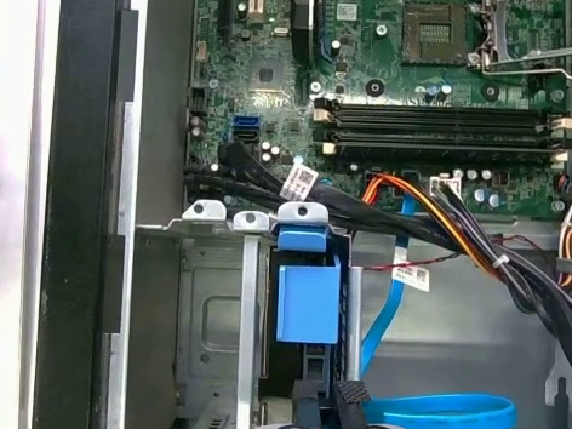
The camera depth at the motherboard at column 419, row 66 is 0.312 metres.
The nearer to the camera, of the metal drive cage at column 207, row 320 and the disk at column 308, row 303, is the disk.
The photo places the spot at column 445, row 234 at a depth of 0.257 metres.
The spot at column 339, row 24 lies at roughly 0.316 metres from the camera.
